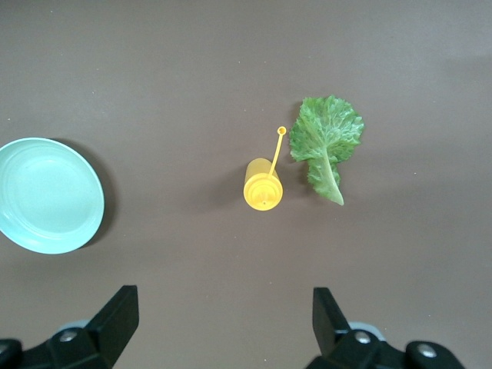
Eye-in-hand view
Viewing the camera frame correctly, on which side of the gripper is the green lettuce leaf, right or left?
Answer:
Right.
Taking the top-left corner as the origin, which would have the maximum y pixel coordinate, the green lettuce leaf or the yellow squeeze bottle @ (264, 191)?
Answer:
The yellow squeeze bottle.
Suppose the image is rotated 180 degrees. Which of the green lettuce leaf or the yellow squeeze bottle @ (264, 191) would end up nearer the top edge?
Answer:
The yellow squeeze bottle.
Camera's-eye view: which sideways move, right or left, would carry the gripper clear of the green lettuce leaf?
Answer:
Left.
